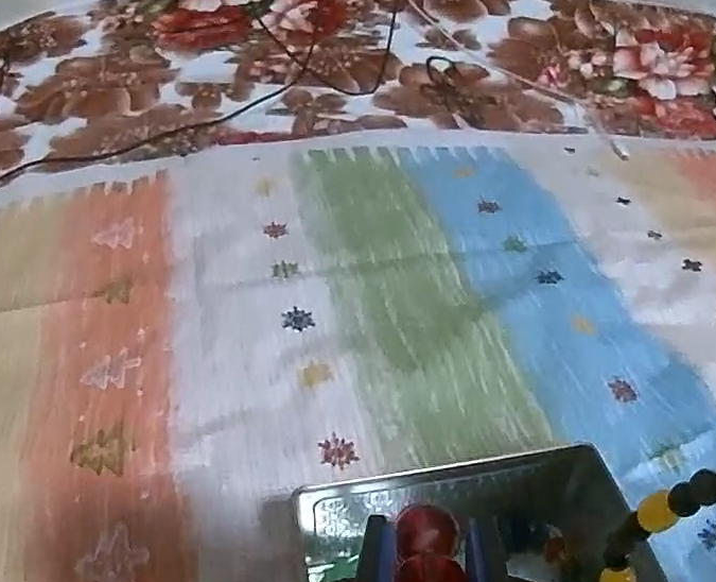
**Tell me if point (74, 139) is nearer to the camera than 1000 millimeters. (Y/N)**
Y

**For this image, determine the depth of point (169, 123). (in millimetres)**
Approximately 674 millimeters

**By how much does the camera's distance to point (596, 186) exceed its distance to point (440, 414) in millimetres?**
Approximately 235 millimeters

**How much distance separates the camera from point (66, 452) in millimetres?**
Approximately 343 millimeters

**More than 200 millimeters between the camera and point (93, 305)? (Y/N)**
Y

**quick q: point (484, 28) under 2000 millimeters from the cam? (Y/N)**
Y

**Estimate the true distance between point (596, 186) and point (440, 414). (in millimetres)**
Approximately 351 millimeters

